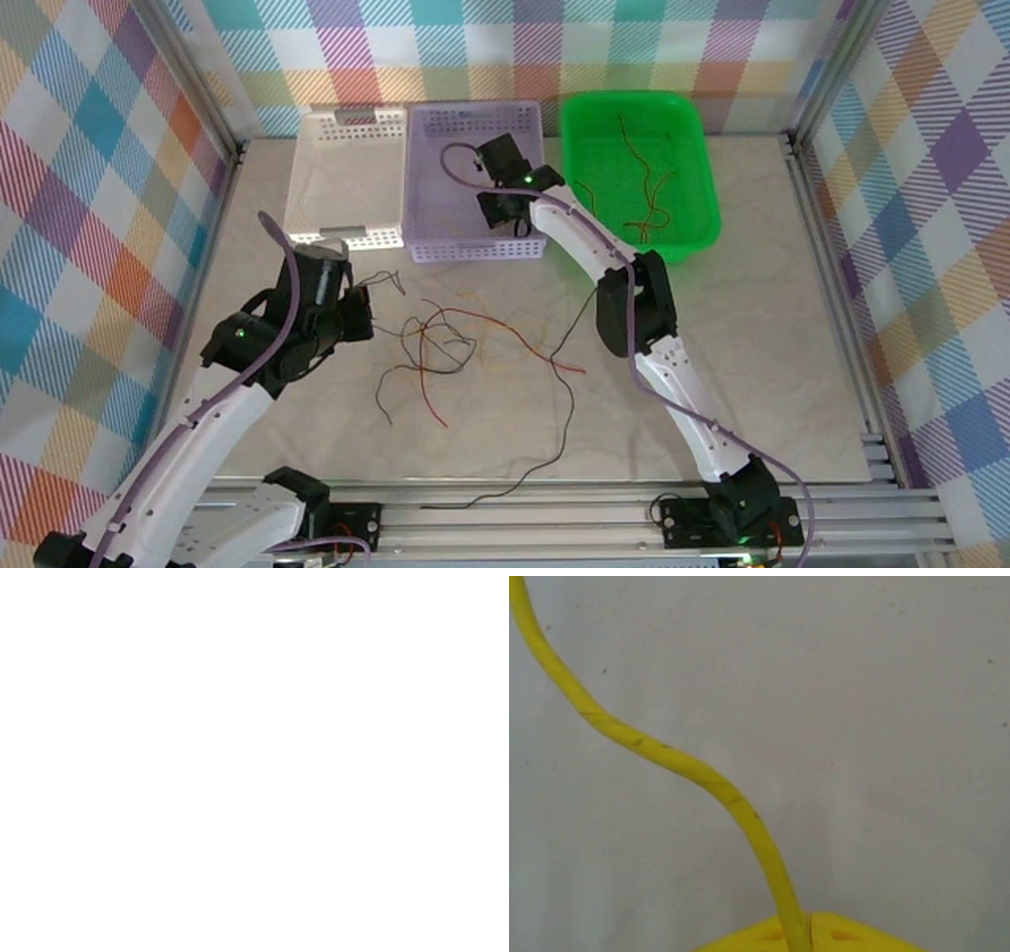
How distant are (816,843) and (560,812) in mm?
61

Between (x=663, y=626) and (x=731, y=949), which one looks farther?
(x=663, y=626)

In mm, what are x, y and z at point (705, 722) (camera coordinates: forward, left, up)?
(116, 13, 10)

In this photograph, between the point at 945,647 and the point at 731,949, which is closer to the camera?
the point at 731,949

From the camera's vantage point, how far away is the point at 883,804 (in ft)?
0.364

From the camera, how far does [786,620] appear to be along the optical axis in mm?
121

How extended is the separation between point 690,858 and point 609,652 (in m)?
0.056

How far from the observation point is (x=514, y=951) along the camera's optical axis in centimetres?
10.7

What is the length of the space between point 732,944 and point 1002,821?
0.244 feet

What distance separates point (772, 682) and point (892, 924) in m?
0.066

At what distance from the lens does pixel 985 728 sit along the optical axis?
0.114 meters

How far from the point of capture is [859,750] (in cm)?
11.4

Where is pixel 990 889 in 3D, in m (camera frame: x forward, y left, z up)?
(0.106, -0.056, -0.031)

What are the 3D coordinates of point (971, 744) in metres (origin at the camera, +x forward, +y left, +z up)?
(0.113, -0.054, 0.005)

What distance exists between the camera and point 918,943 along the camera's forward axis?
0.104m

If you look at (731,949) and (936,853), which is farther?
(936,853)

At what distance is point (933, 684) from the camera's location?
0.382 ft

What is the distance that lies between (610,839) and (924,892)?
7.6 cm

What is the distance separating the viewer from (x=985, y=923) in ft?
0.344

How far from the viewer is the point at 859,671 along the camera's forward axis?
118 millimetres

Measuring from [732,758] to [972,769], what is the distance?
0.061 m
